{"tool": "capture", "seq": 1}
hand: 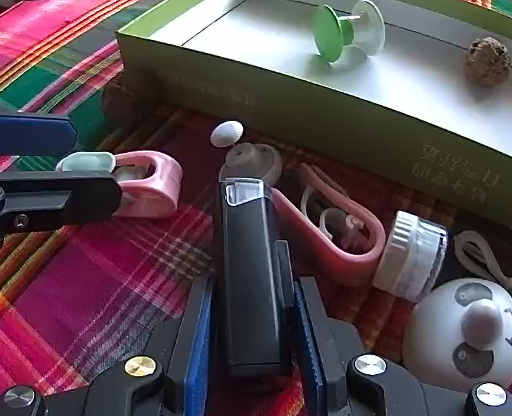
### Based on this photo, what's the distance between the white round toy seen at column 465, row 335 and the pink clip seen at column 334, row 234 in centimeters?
Roughly 5.7 centimetres.

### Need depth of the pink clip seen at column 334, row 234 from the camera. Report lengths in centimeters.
Approximately 13.7 centimetres.

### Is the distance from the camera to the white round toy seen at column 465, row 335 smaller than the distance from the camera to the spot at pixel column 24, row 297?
Yes.

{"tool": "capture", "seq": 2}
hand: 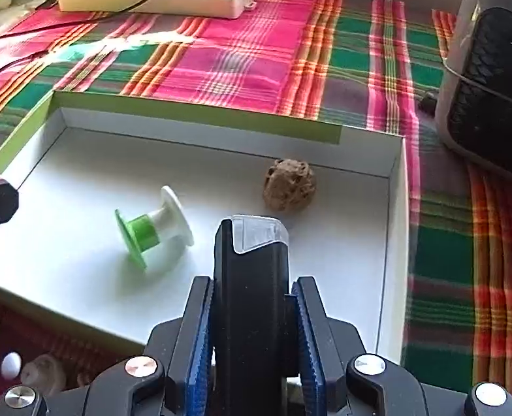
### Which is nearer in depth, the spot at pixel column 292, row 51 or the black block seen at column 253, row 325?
Closer: the black block seen at column 253, row 325

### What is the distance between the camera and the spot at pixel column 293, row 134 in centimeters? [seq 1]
It's about 17.1 centimetres away.

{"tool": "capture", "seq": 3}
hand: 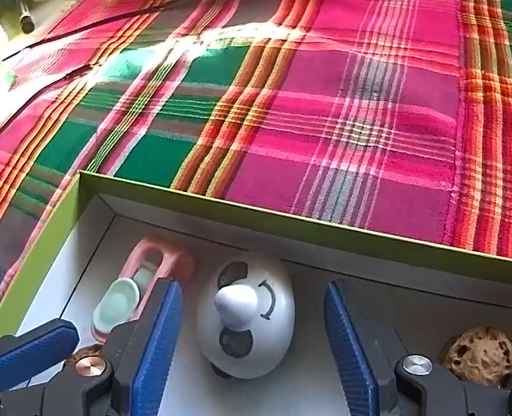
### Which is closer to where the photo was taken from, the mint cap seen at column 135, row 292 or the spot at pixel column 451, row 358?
the spot at pixel column 451, row 358

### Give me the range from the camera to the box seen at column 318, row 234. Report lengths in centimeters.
Close to 12.8 centimetres.

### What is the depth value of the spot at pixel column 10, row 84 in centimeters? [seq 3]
Its depth is about 29.6 centimetres.

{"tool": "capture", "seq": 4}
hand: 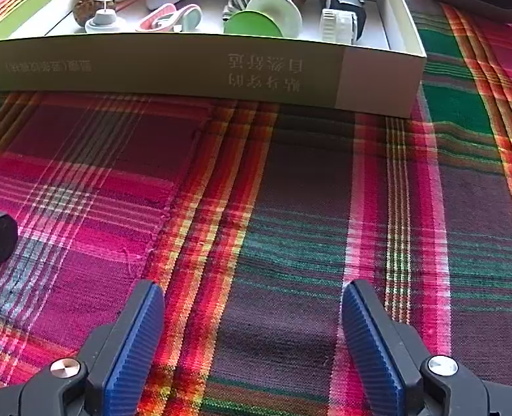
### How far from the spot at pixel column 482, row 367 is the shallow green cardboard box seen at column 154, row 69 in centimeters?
Just about 18.4 centimetres.

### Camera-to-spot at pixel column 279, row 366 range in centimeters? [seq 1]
Looks like 9.6 centimetres.

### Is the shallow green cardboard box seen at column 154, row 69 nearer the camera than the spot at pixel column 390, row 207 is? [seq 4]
No.

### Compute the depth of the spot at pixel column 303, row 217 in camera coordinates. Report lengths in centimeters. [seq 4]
14.8 centimetres from the camera.

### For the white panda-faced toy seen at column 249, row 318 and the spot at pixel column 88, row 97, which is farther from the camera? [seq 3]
The spot at pixel column 88, row 97, I'd say.

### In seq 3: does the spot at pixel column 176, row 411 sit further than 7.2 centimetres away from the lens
Yes.

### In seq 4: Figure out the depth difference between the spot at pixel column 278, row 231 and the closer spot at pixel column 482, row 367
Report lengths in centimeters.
Looks like 3.5 centimetres.

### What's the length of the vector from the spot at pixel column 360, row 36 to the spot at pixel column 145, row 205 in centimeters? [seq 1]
15.0 centimetres or so.

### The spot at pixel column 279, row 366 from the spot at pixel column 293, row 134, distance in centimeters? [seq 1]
About 10.5 centimetres apart.

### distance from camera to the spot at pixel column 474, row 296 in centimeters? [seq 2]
Maybe 19.1 centimetres.

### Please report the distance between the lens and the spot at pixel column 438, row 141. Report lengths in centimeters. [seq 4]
Roughly 17.3 centimetres from the viewpoint.

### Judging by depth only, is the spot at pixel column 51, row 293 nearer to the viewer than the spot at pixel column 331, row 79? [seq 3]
Yes.

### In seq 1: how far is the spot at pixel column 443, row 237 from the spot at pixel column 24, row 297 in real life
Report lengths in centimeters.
About 15.1 centimetres, straight-line.

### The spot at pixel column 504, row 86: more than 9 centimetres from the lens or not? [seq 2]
Yes.

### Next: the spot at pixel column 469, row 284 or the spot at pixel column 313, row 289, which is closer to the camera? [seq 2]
Pretty sure it's the spot at pixel column 313, row 289.

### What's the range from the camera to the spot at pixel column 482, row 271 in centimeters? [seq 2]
Around 19.9 centimetres.

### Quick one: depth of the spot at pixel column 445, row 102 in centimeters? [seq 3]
Estimated at 18.0 centimetres.

